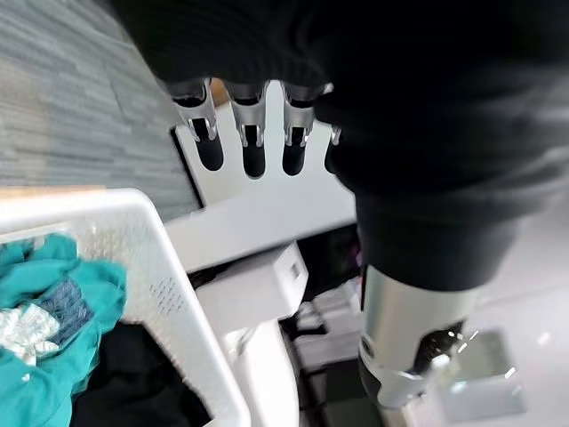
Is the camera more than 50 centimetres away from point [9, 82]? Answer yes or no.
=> Yes.
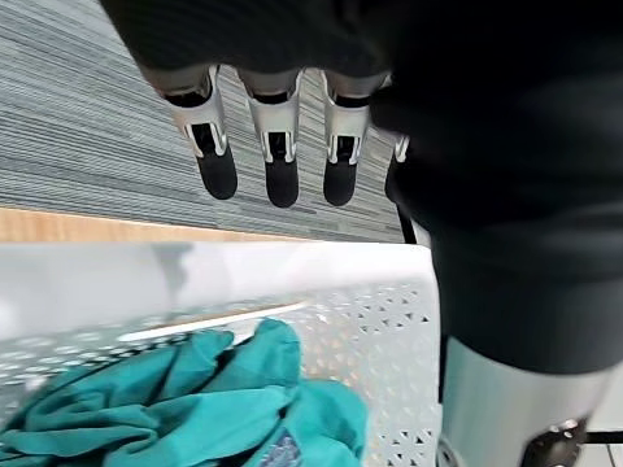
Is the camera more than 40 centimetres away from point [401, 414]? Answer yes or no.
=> No.
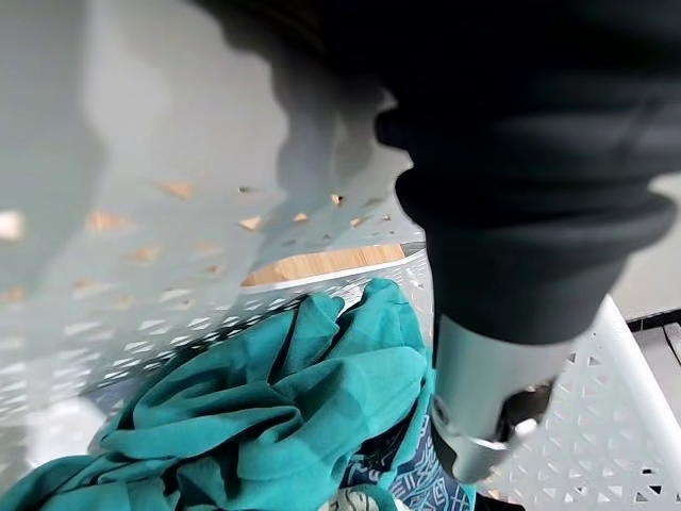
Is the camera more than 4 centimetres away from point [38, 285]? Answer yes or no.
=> Yes.
